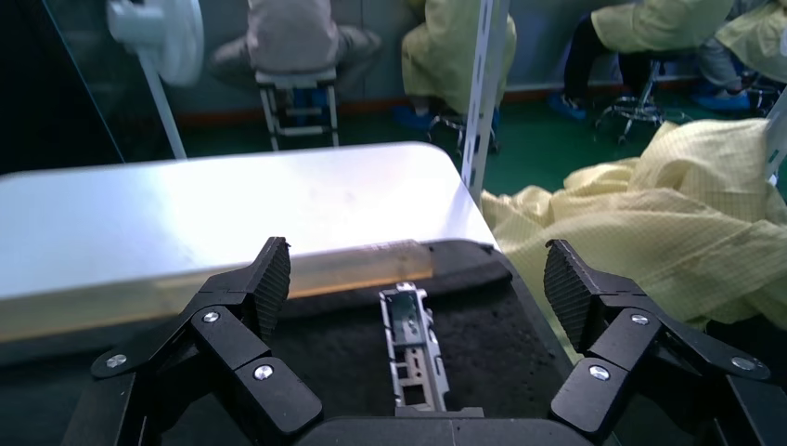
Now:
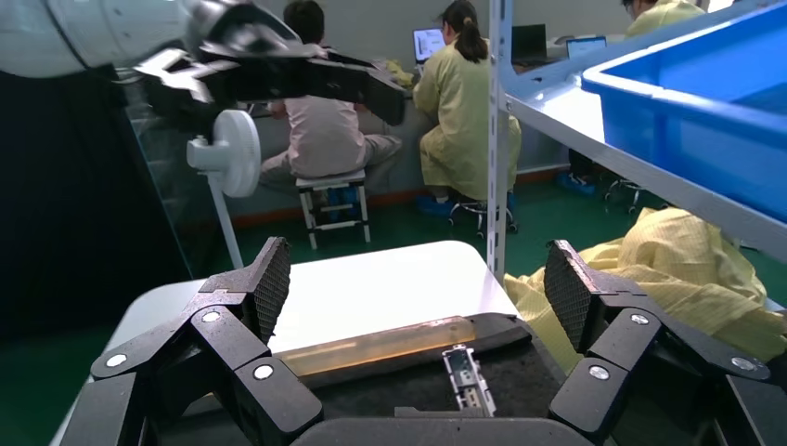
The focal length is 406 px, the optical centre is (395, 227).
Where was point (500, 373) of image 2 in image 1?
[461, 328]
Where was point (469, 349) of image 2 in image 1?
[419, 292]
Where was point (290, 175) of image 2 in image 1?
[250, 68]
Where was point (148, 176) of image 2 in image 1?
[63, 48]
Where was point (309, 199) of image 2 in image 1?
[271, 98]
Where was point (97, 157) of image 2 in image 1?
out of view
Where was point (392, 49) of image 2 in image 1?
out of view
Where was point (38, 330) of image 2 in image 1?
out of view
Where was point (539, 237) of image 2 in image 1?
[522, 161]
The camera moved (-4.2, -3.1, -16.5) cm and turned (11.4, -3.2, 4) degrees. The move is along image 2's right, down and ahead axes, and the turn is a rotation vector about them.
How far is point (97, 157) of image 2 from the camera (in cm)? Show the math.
Match in image 1: out of view, so can't triangulate
Estimated depth ≈ 145.8 cm
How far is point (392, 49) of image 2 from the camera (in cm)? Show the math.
Match in image 1: out of view, so can't triangulate
Estimated depth ≈ 275.7 cm
